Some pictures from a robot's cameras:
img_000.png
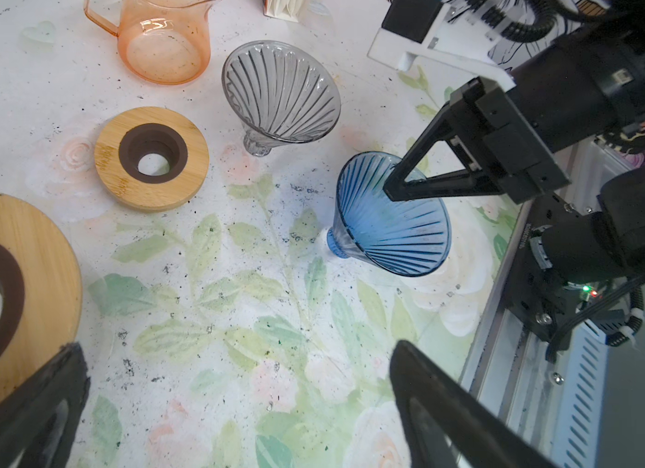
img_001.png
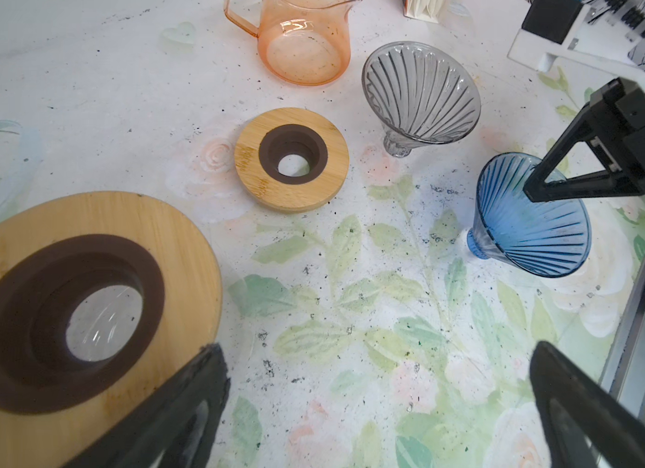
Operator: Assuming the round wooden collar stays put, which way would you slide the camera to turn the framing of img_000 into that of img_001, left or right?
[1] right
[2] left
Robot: 2
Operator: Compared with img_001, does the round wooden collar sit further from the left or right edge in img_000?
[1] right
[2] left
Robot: 1
